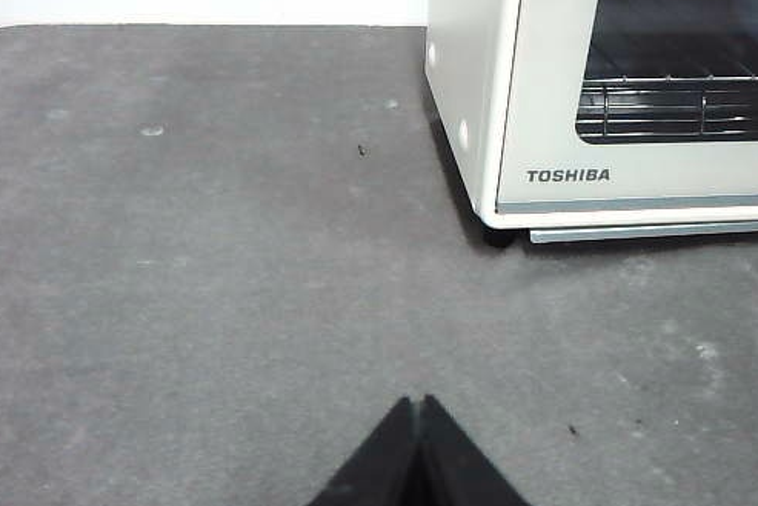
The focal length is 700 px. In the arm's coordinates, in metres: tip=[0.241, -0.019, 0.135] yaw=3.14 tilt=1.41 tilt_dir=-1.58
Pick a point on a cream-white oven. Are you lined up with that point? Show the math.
Cream-white oven: at (617, 119)
Spot straight below the gripper: below the picture
Offset right in the picture: about 0.092 m
Offset up in the picture: about 0.218 m
Picture right, in the arm's axes = (cos(yaw), sin(yaw)) = (cos(3.14), sin(3.14)) = (-1.000, 0.002)
Picture up, in the arm's axes = (-sin(yaw), cos(yaw)) = (-0.002, -1.000)
Move = offset right * picture right + offset up * picture up = 0.092 * (-1.000, 0.002) + 0.218 * (-0.002, -1.000) = (-0.092, -0.218) m
Goal = tip + move = (0.241, -0.019) + (-0.092, -0.218) = (0.149, -0.237) m
Distance to move = sqrt((-0.092)^2 + (-0.218)^2) = 0.237 m
Lined up (within 0.02 m)? 0.237 >= 0.02, so no
